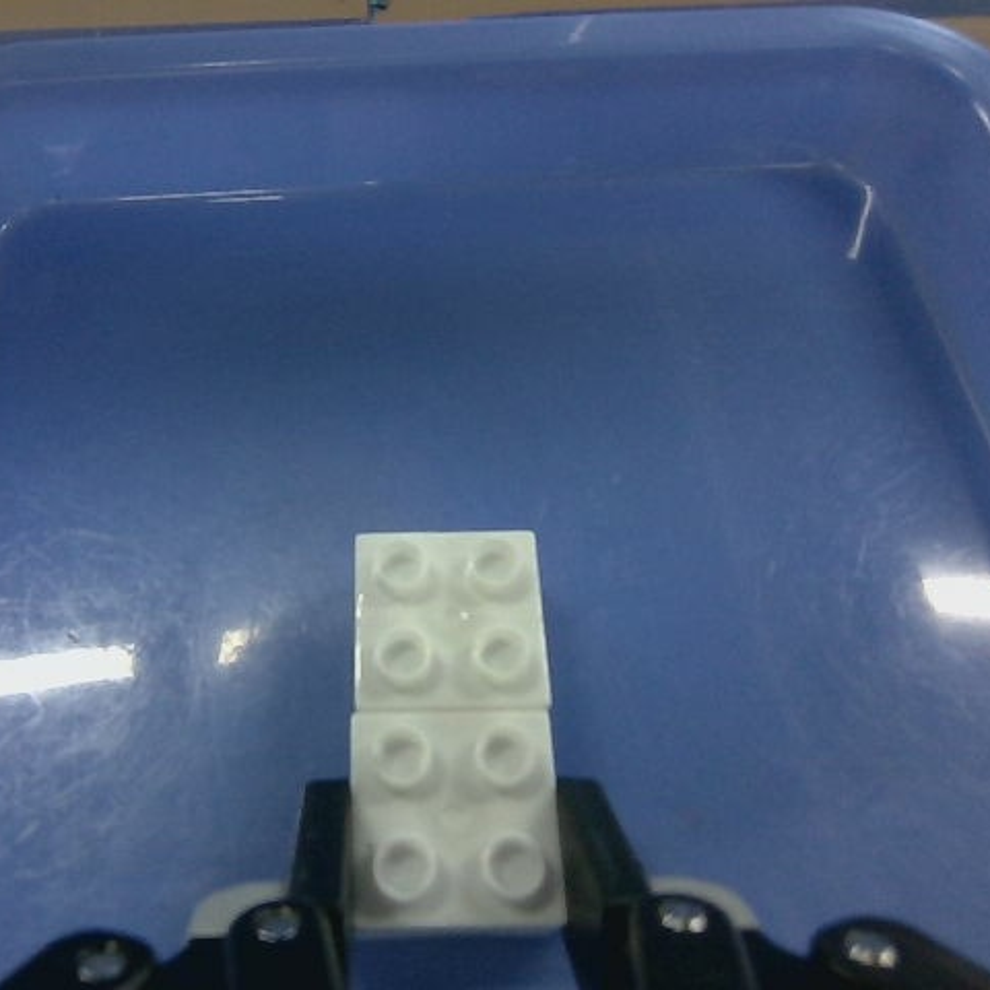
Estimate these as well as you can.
1. For alignment with the tray at [168, 314], would you move the gripper left or right?
Left.
2. camera view, up or down, to get the fingers pointed at the tray at [168, 314]
Up.
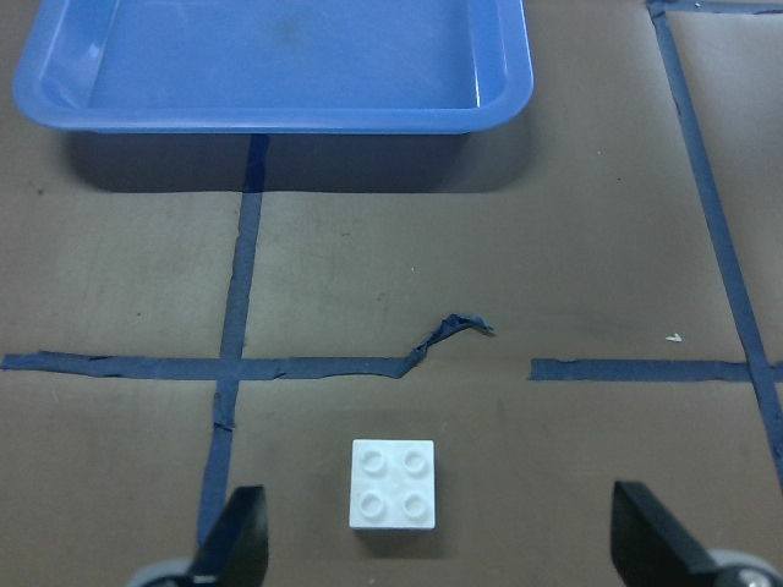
3. For alignment with the tray at [107, 66], would you move the gripper left or right?
Left.
4. camera view, up or down, to get the fingers pointed at the tray at [107, 66]
Up.
